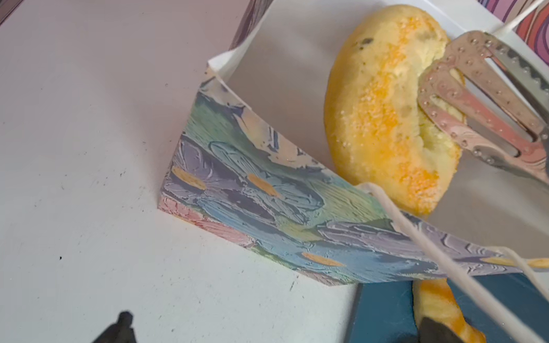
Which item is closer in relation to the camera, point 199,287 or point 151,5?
point 199,287

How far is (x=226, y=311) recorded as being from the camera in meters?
0.356

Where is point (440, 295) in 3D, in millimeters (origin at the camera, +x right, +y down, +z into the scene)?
(191, 132, 413)

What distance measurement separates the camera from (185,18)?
0.418m

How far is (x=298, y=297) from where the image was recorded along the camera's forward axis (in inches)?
15.19

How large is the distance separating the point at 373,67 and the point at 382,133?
3.2 centimetres

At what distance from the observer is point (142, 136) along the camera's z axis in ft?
1.201

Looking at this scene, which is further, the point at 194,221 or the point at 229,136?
the point at 194,221

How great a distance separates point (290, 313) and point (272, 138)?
0.980ft

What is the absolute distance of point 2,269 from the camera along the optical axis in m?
0.299

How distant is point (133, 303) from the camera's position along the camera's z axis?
328 millimetres

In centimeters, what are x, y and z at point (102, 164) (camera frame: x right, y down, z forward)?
(-16.9, -0.7, 34.5)

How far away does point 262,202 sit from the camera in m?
0.191

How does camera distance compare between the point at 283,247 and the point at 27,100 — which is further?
the point at 27,100

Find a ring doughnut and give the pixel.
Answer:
(377,108)

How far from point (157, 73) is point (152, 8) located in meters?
0.082

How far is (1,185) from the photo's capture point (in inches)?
12.27

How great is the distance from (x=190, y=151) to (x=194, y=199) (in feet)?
0.359
